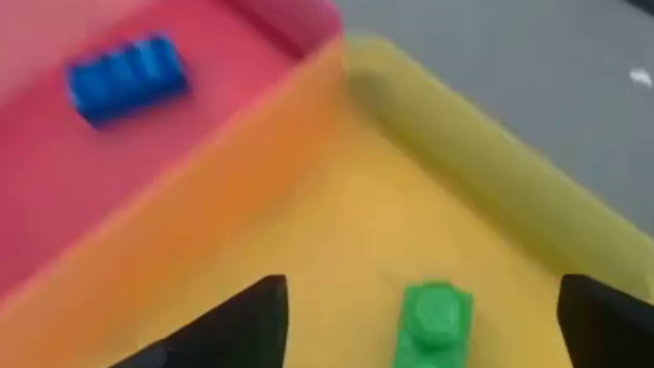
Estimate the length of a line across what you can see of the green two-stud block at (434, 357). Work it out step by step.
Actual span ≈ 2.7 cm
Edges: (397, 351), (463, 363)
Span in the image = √((463 − 397)² + (363 − 351)²) = 67 px
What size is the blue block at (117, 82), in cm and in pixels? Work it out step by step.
Actual span ≈ 6.3 cm
Edges: (74, 98), (180, 60)
Span in the image = √((180 − 74)² + (98 − 60)²) = 113 px
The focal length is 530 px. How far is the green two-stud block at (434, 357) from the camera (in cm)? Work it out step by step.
Distance = focal length × actual span ÷ span in the image = 530 × 2.7 ÷ 67 = 21.4 cm
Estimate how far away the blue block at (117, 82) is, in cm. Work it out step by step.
Distance = focal length × actual span ÷ span in the image = 530 × 6.3 ÷ 113 = 29.5 cm
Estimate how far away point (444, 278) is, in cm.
26.1
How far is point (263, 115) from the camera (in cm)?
23.4
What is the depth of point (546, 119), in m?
0.503
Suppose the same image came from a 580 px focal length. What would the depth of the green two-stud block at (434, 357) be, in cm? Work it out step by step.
Distance = focal length × actual span ÷ span in the image = 580 × 2.7 ÷ 67 = 23.4 cm
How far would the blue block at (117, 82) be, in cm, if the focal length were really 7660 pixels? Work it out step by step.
Distance = focal length × actual span ÷ span in the image = 7660 × 6.3 ÷ 113 = 427.1 cm
